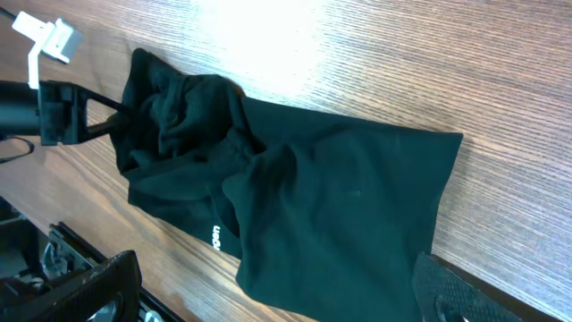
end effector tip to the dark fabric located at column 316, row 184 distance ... 0.14 m
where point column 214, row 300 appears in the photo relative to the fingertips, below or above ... below
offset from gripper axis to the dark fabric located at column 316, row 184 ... right: 0.03 m, down: 0.04 m
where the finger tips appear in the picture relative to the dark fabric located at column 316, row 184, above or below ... below
